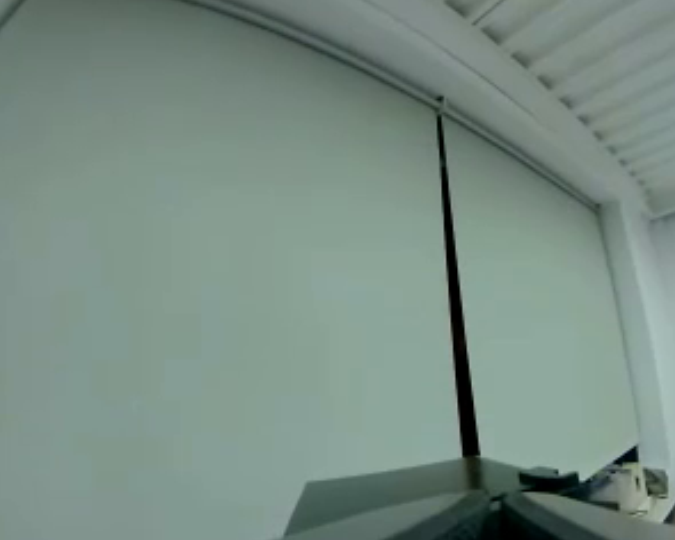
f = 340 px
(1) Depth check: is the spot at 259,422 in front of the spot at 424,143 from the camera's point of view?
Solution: yep
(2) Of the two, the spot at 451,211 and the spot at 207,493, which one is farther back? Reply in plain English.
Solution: Of the spot at 451,211 and the spot at 207,493, the one sitting further away is the spot at 451,211.
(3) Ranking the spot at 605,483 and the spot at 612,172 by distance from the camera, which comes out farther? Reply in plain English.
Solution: From the camera's viewpoint, the farther of the spot at 605,483 and the spot at 612,172 is the spot at 612,172.
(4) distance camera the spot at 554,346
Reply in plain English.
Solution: The depth of the spot at 554,346 is 1.50 metres.
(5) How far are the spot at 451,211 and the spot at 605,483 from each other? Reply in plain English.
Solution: Measured point to point, the spot at 451,211 and the spot at 605,483 are 1.68 metres apart.
